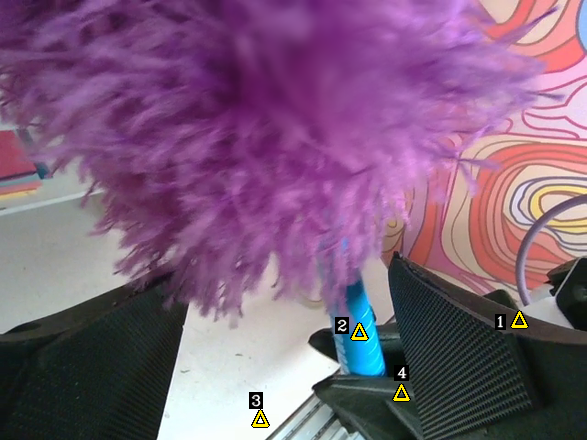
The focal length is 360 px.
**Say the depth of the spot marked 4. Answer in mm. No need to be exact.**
177

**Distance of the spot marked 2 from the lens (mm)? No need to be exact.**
164

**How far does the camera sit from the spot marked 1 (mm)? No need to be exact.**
81

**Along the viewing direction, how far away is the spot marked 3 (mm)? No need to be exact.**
497

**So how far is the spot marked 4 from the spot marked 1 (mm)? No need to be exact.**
114

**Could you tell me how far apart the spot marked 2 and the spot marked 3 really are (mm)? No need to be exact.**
409

